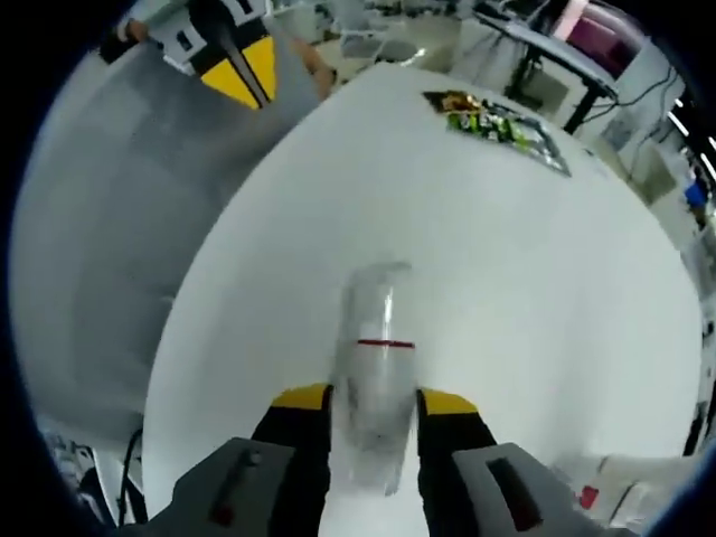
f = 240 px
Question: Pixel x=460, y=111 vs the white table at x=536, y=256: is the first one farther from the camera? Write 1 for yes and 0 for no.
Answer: 1

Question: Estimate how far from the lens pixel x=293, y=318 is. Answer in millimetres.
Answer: 131 mm.

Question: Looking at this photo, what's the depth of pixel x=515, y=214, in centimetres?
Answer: 16.0 cm.

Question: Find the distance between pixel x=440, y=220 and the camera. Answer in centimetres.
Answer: 15.4 cm.

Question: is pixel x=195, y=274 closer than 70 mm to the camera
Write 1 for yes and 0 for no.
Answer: 0

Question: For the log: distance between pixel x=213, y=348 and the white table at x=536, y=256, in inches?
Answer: 9.3 in.

